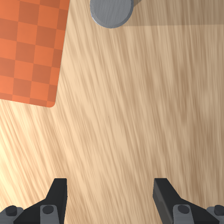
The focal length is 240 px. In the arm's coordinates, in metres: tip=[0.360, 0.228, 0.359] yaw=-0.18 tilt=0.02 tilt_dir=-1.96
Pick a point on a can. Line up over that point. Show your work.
Can: pixel (111, 12)
Spot straight below the gripper: (96, 68)
Error right in the picture ~ 0.015 m
Error up in the picture ~ 0.091 m
Picture right, in the arm's axes = (cos(yaw), sin(yaw)) = (cos(-0.18), sin(-0.18)) = (0.984, -0.179)
Picture up, in the arm's axes = (-sin(yaw), cos(yaw)) = (0.179, 0.984)
Move = error right * picture right + error up * picture up = 0.015 * (0.984, -0.179) + 0.091 * (0.179, 0.984) = (0.031, 0.087) m
Goal = tip + move = (0.360, 0.228) + (0.031, 0.087) = (0.391, 0.315) m
Length of the move = sqrt(0.031**2 + 0.087**2) = 0.092 m
Already lined up (within 0.02 m)? 0.092 >= 0.02, so no
